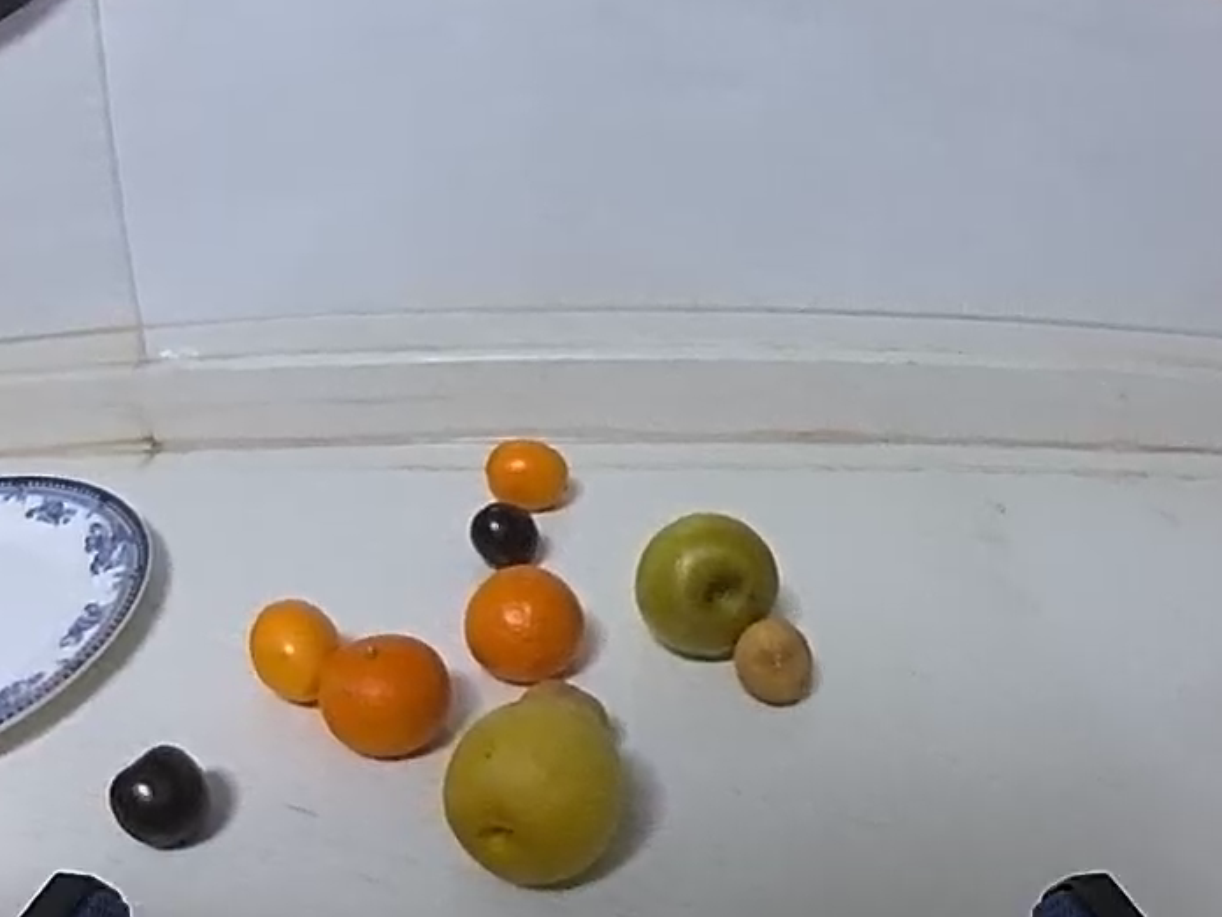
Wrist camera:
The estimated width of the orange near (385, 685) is 0.041 m.
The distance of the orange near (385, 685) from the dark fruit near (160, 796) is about 0.076 m.
